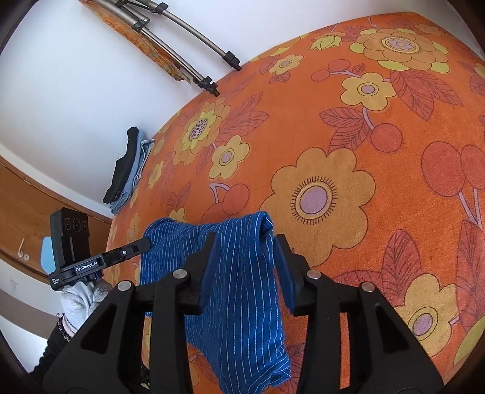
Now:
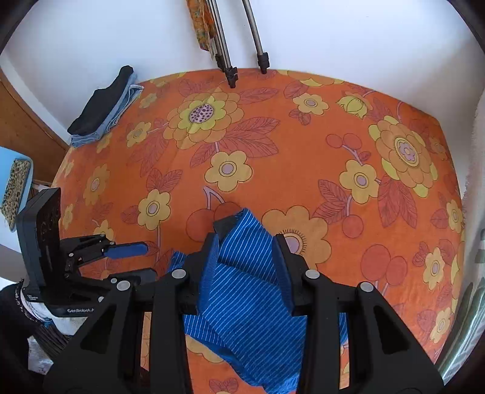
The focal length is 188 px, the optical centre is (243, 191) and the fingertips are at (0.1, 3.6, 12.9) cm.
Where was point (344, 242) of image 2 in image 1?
[386, 161]
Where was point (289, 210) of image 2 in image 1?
[298, 159]
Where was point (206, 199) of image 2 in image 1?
[213, 195]
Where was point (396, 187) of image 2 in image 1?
[412, 76]
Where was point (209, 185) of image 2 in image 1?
[214, 180]
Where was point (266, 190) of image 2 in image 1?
[268, 154]
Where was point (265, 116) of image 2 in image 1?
[248, 97]
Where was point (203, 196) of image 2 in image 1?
[211, 193]
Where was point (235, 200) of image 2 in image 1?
[240, 181]
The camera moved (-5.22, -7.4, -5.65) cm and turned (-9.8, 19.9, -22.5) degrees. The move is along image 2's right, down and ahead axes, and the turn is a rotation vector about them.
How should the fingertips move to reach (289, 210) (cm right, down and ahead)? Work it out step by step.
In image 1: (298, 159)
Lens distortion: small
With the camera's turn undone = (298, 159) rotated by (9.8, -19.9, 22.5) degrees = (248, 139)
Shift in y = 139 − 210 = -71 px
Pixels from centre = 139 − 191 = -52 px
Depth = (focal length × move down − pixels from centre × move ahead) / shift = (188 × (-7.4) − (-52) × (-5.65)) / (-71) = (-1391.2 − 293.8) / (-71) = -1685 / (-71) = 23.7 cm
Right of the camera = (x − centre x) × depth / focal length = (289 − 243) × 23.7 / 188 = 5.8 cm
Down from the camera = (y − centre y) × depth / focal length = (210 − 191) × 23.7 / 188 = 2.4 cm
Offset = (right, down, depth) − fingertips = (5.8, 2.4, 23.7) − (0.1, 3.6, 12.9) = (5.7, -1.2, 10.8) cm
Between the fingers? no
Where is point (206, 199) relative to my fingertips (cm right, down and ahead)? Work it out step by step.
In image 1: (213, 195)
Lens distortion: small
With the camera's turn undone = (213, 195) rotated by (9.8, -19.9, 22.5) degrees = (147, 134)
Shift in y = 134 − 199 = -65 px
Pixels from centre = 134 − 191 = -57 px
Depth = (focal length × move down − pixels from centre × move ahead) / shift = (188 × (-7.4) − (-57) × (-5.65)) / (-65) = (-1391.2 − 322.05) / (-65) = -1713.25 / (-65) = 26.4 cm
Right of the camera = (x − centre x) × depth / focal length = (206 − 243) × 26.4 / 188 = -5.2 cm
Down from the camera = (y − centre y) × depth / focal length = (199 − 191) × 26.4 / 188 = 1.1 cm
Offset = (right, down, depth) − fingertips = (-5.2, 1.1, 26.4) − (0.1, 3.6, 12.9) = (-5.3, -2.5, 13.5) cm
Between the fingers? no
